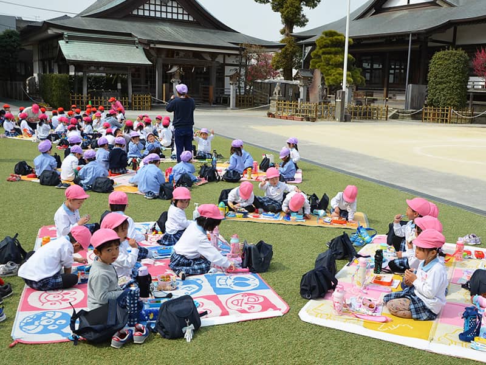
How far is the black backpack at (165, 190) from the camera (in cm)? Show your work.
Edge pixels: (166, 182), (166, 200)
Physical size: about 33.6 cm
Apparent size = 200 - 182 = 18 px
Focal length: about 480 px
Depth = focal length * physical size / apparent size = 480 * 33.6 / 18 = 896.0 cm
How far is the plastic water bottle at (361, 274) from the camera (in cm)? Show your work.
Edge pixels: (363, 258), (359, 287)
Physical size: about 32.1 cm
Apparent size = sqrt((363 - 359)^2 + (287 - 258)^2) = 29 px
Depth = focal length * physical size / apparent size = 480 * 32.1 / 29 = 531.3 cm
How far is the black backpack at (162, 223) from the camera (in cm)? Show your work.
Edge pixels: (166, 210), (162, 233)
Physical size: about 33.4 cm
Apparent size = sqrt((166 - 162)^2 + (233 - 210)^2) = 23 px
Depth = focal length * physical size / apparent size = 480 * 33.4 / 23 = 697.0 cm
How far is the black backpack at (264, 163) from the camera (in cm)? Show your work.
Edge pixels: (268, 157), (261, 170)
Physical size: about 37.0 cm
Apparent size = sqrt((268 - 261)^2 + (170 - 157)^2) = 15 px
Depth = focal length * physical size / apparent size = 480 * 37.0 / 15 = 1184.0 cm
